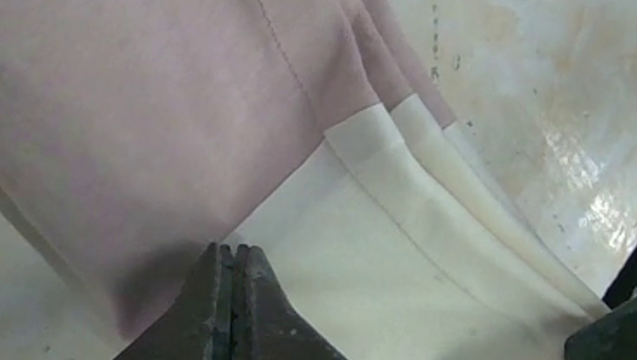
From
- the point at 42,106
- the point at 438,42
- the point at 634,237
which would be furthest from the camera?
the point at 634,237

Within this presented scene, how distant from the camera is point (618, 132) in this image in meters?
0.229

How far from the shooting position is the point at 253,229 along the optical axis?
0.529 ft

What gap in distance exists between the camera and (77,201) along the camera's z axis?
138 mm

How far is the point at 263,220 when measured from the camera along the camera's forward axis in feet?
0.531

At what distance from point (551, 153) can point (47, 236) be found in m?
0.139

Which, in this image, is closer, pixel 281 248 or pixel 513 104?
pixel 281 248

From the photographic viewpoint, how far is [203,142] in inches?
6.01

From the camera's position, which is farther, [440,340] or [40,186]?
[440,340]

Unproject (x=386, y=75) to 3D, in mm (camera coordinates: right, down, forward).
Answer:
(15, -23, 168)

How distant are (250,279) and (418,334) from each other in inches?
2.66

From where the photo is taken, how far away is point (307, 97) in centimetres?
16.4

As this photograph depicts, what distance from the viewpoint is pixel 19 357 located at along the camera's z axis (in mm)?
136

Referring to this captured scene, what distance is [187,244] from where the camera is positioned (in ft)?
0.505

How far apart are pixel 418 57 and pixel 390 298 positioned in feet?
0.184

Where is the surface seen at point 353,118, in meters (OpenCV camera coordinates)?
(0.007, -0.013, 0.165)

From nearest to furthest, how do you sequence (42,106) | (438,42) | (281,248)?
(42,106) → (281,248) → (438,42)

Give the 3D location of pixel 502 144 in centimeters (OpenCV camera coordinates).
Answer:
(4.8, -0.9, 20.3)

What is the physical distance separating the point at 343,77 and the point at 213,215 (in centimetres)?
4.1

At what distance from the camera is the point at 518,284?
179 millimetres

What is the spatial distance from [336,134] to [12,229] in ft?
0.232

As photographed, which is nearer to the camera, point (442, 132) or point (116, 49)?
point (116, 49)

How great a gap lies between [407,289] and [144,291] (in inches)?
2.38
